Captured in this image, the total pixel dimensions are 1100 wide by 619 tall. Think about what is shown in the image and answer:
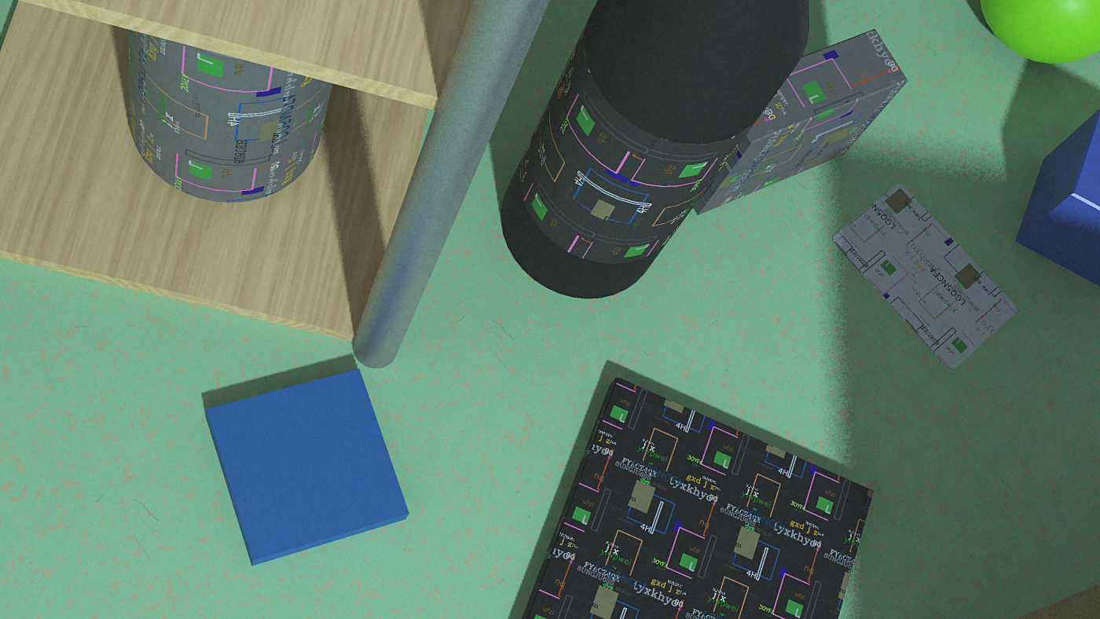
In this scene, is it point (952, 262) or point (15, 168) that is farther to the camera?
point (952, 262)

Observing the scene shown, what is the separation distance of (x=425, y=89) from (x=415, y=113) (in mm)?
235

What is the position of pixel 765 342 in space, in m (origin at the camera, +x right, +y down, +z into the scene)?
(0.101, 0.016, 0.743)

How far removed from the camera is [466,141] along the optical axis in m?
0.506

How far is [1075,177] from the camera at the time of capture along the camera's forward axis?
0.758m

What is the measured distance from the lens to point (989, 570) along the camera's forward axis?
72.6 centimetres

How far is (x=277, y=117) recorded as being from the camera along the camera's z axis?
0.630m

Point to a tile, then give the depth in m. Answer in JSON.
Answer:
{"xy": [306, 466], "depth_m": 0.657}

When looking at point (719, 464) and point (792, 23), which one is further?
point (719, 464)

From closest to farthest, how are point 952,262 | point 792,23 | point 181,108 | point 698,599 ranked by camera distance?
1. point 792,23
2. point 181,108
3. point 698,599
4. point 952,262

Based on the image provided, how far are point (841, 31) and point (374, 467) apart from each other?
0.348 metres

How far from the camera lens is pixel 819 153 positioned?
0.769 m

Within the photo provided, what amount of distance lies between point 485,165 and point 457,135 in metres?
0.241

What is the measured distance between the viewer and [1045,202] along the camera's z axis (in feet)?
2.569

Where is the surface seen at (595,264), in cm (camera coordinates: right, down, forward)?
(2.0, -2.0, 69.4)

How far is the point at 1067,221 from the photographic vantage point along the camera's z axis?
76.9 cm

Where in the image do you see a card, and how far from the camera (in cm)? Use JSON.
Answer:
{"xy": [925, 276], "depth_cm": 77.8}

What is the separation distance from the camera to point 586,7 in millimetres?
792

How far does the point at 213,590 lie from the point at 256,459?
0.055 meters
